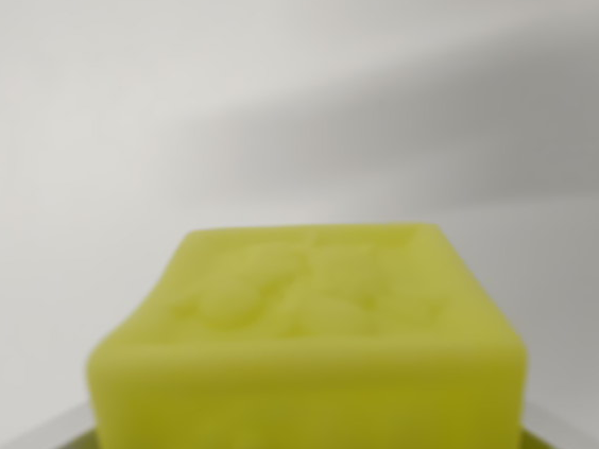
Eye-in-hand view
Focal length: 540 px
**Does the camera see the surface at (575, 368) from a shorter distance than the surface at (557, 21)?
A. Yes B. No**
B.

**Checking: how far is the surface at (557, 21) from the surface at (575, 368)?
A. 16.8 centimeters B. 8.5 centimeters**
A.

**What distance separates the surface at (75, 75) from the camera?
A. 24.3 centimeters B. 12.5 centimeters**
A.

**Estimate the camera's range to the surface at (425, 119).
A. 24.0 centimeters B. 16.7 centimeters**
A.

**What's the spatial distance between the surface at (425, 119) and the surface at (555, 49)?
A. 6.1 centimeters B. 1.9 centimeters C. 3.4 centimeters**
A.

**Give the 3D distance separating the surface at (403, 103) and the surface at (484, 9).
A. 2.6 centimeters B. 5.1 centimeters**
B.

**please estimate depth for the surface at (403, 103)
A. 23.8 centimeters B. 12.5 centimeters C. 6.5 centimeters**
A.

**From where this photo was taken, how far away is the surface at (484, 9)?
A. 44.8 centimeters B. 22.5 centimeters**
B.

